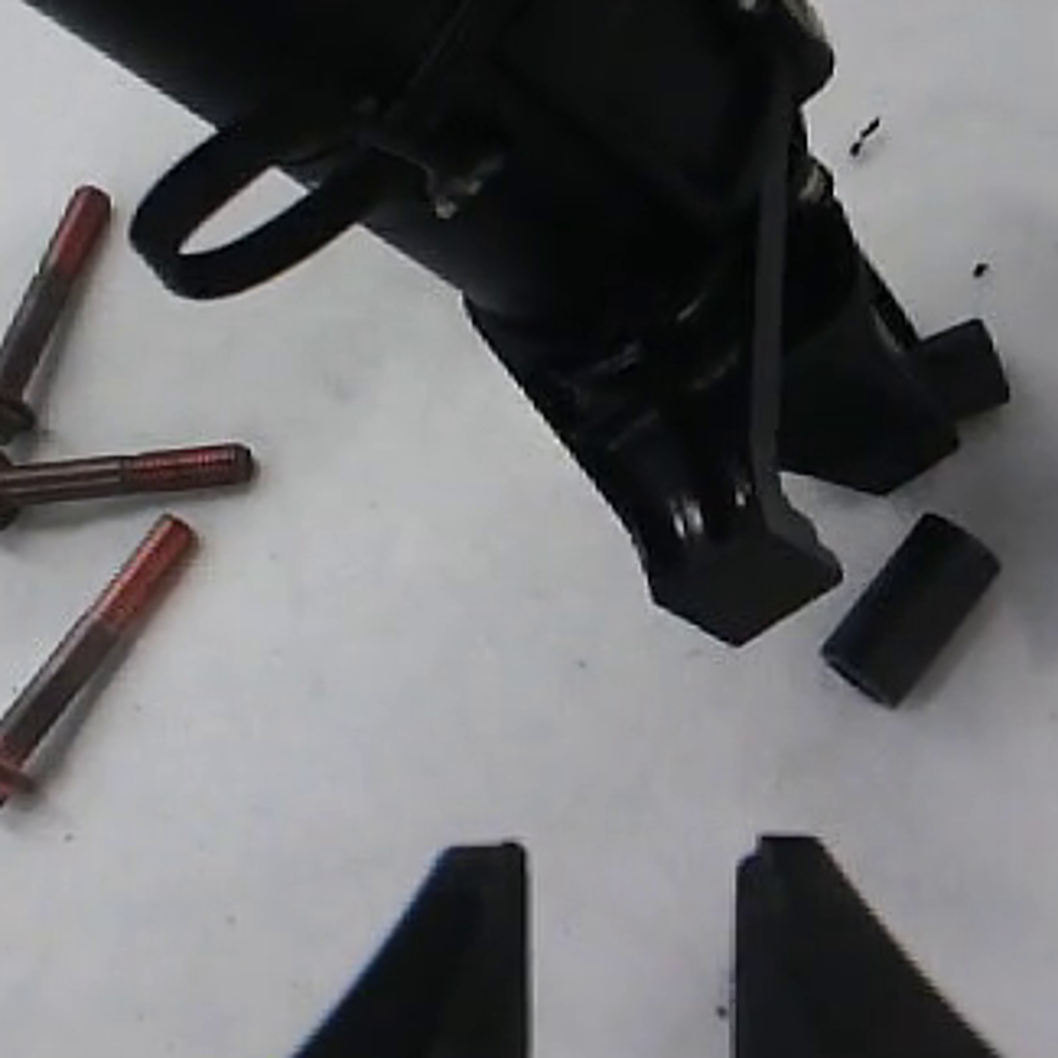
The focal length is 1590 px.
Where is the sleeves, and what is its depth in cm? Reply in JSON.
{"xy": [916, 610], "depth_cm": 29.3}
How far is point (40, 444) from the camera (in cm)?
39.5
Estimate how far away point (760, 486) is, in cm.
21.1
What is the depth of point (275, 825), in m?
0.33
